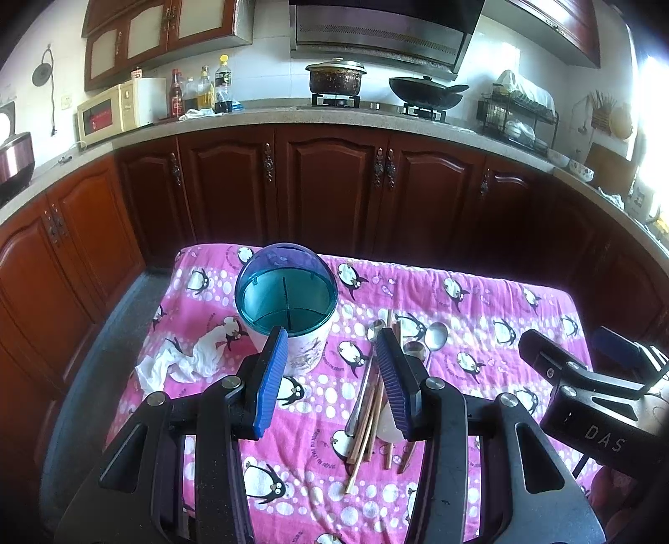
depth of the surface at (241, 210) (inches):
38.9
deeper of the surface at (462, 288) and the surface at (135, 380):
surface at (462, 288)
measured depth of the surface at (219, 389) (inches):
2.9
